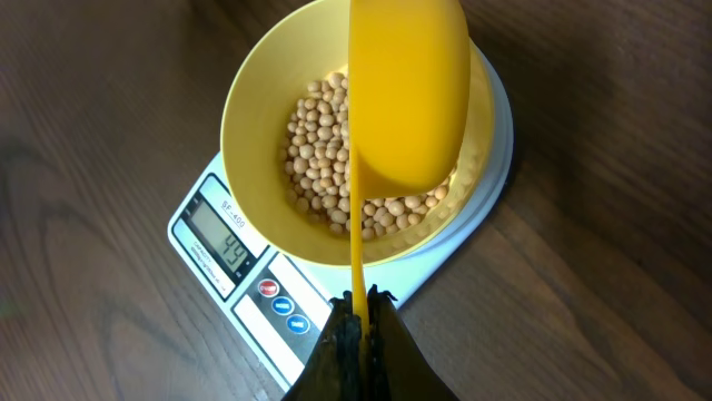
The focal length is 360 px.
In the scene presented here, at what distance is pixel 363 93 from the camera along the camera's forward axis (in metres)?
0.094

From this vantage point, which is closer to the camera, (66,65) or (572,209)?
(572,209)

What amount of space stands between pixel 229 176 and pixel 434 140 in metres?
0.102

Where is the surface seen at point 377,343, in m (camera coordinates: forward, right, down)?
(0.069, 0.005, 0.028)

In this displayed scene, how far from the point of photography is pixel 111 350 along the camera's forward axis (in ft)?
0.895

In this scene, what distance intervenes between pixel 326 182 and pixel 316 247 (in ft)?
0.123

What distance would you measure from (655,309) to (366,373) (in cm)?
18.7

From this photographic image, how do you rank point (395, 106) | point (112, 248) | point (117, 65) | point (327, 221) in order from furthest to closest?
point (117, 65) > point (112, 248) > point (327, 221) > point (395, 106)

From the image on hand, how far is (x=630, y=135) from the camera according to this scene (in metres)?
0.194

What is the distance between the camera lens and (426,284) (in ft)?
0.700

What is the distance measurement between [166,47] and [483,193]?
27.9 cm

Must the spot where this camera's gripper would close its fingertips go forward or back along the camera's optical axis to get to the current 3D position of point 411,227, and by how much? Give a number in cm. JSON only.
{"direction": "forward", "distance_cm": 7.6}

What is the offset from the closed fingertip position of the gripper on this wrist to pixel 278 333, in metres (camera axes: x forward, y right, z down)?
(0.122, -0.044, 0.046)

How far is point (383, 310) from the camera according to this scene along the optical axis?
0.268 ft

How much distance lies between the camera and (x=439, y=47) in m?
0.094

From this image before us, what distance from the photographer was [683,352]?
0.175 m

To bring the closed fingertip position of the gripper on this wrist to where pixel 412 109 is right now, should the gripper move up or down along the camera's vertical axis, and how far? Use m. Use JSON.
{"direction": "up", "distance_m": 0.058}

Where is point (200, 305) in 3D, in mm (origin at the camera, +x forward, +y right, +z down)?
(255, -108, 76)

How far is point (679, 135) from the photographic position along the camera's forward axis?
0.615 ft

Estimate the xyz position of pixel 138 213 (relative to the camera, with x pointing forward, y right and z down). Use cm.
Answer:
(28.3, -16.9, 1.1)

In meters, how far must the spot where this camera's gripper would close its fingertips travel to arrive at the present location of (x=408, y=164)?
0.047

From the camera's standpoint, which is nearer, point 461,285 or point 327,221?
point 327,221

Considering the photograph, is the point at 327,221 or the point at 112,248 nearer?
the point at 327,221

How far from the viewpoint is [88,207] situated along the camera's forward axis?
0.299m

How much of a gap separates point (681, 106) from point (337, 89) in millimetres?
182

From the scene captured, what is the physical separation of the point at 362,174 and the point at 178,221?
197 millimetres

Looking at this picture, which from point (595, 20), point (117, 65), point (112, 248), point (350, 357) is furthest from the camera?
point (117, 65)
